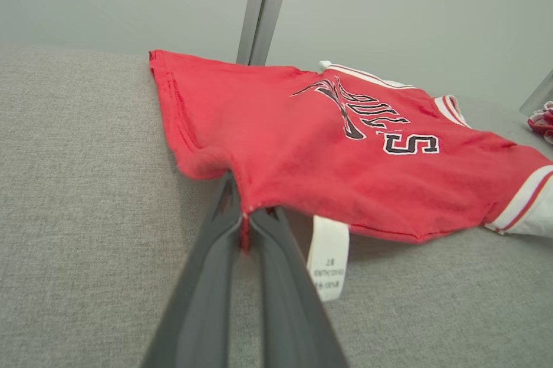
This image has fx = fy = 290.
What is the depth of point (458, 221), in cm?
22.6
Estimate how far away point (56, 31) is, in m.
0.602
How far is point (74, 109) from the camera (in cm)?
24.6
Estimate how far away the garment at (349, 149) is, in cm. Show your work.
True span: about 32.3 cm
Edges: (162, 117), (545, 183)
Span in the image = sqrt((545 - 162)^2 + (183 - 117)^2) = 389 px
Distance from the camera = focal length * true span / span in the image = 290 * 32.3 / 389 = 24.1 cm
